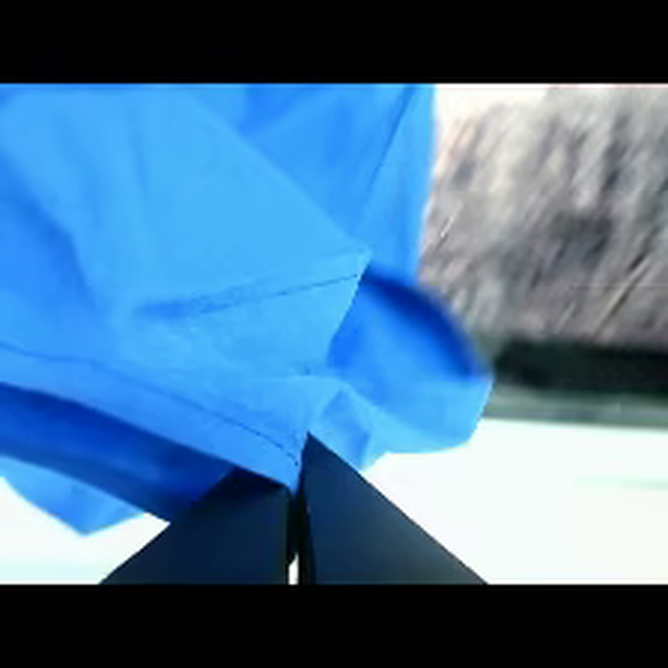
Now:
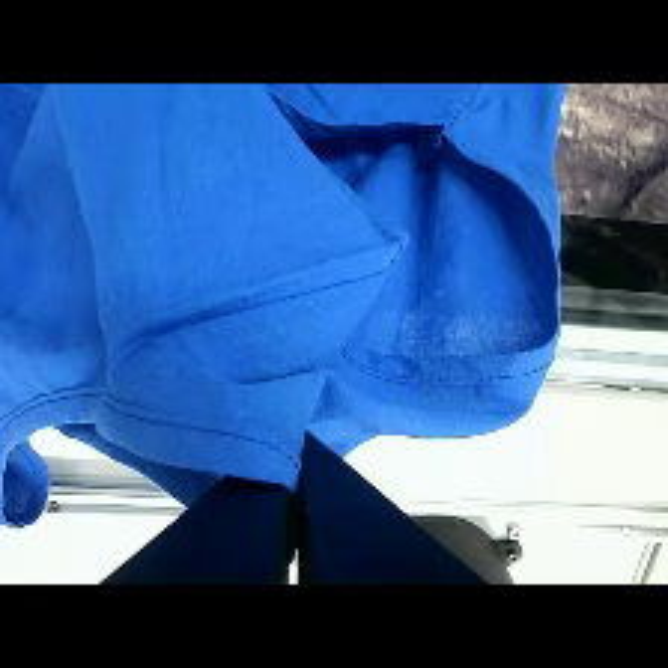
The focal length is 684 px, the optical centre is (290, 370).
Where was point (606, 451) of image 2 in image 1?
[525, 539]
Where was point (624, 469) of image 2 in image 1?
[544, 556]
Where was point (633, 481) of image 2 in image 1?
[553, 567]
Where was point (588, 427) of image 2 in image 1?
[506, 517]
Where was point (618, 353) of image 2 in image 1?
[525, 448]
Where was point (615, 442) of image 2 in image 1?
[532, 530]
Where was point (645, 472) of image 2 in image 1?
[563, 559]
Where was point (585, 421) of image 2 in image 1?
[503, 511]
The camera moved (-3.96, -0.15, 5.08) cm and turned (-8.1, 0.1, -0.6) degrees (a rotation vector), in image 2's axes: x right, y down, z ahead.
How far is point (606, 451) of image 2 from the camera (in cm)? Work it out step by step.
Same point in image 1: (525, 539)
Lens distortion: small
With the camera's turn undone = (525, 539) rotated by (8.1, -0.1, 0.6) degrees = (517, 442)
Parallax in x = 517 − 606 = -89 px
Pixels from centre = 517 − 290 = 227 px
Depth = (focal length × move right − pixels from centre × move ahead) / parallax = (684 × (-3.96) − 227 × 5.08) / (-89) = (-2708.64 − 1153.16) / (-89) = -3861.8 / (-89) = 43.4 cm
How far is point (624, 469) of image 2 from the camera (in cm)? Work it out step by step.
Same point in image 1: (544, 556)
Lens distortion: small
With the camera's turn undone = (544, 556) rotated by (8.1, -0.1, 0.6) degrees = (534, 458)
Parallax in x = 534 − 624 = -90 px
Pixels from centre = 534 − 290 = 244 px
Depth = (focal length × move right − pixels from centre × move ahead) / parallax = (684 × (-3.96) − 244 × 5.08) / (-90) = (-2708.64 − 1239.52) / (-90) = -3948.16 / (-90) = 43.9 cm
